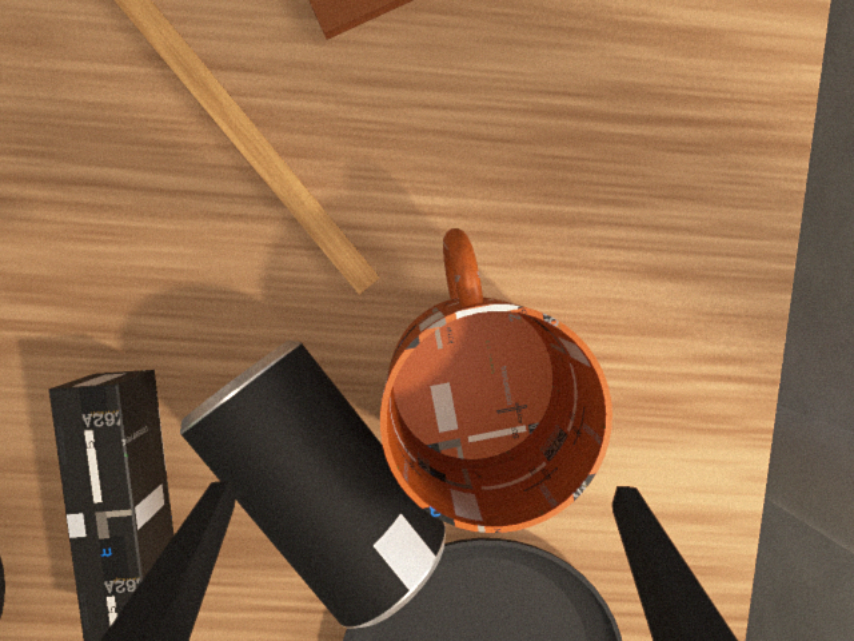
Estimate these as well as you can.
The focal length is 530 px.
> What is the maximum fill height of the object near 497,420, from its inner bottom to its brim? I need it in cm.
7.3
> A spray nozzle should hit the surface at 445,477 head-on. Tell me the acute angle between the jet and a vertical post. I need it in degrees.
89
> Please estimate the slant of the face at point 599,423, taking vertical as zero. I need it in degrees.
1
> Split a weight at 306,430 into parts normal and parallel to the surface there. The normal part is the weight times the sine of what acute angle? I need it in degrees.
55
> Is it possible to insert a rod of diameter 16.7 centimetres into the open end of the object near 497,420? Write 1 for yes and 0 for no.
0
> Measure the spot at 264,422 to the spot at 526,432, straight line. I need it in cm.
13.7
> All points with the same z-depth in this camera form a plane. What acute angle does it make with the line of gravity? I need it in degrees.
84
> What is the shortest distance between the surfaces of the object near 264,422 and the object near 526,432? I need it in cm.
0.8
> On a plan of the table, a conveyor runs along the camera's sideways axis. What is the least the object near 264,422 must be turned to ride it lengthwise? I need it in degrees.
53
